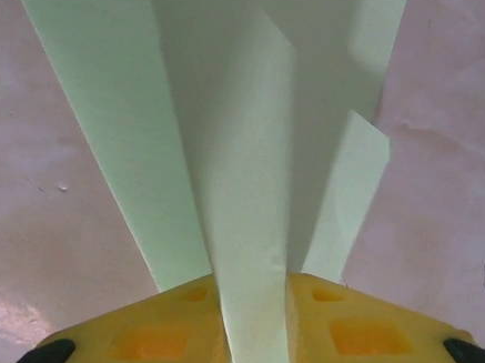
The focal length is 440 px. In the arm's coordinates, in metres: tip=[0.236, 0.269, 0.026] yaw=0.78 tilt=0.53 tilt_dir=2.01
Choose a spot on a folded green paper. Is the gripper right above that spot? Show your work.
Folded green paper: pixel (236, 81)
Where the gripper would land: (247, 272)
Error right in the image ≈ -0.003 m
Error up in the image ≈ 0.049 m
Image right, in the arm's axes = (cos(yaw), sin(yaw)) = (cos(0.78), sin(0.78)) = (0.711, 0.703)
Image up, in the arm's axes = (-sin(yaw), cos(yaw)) = (-0.703, 0.711)
Move = error right × image right + error up × image up = -0.003 × (0.711, 0.703) + 0.049 × (-0.703, 0.711) = (-0.037, 0.033) m
Target = tip + move = (0.236, 0.269) + (-0.037, 0.033) = (0.199, 0.302) m
Distance to move = √((-0.037)² + 0.033²) = 0.050 m
Lined up (within 0.02 m)? 0.050 ≥ 0.02, so no
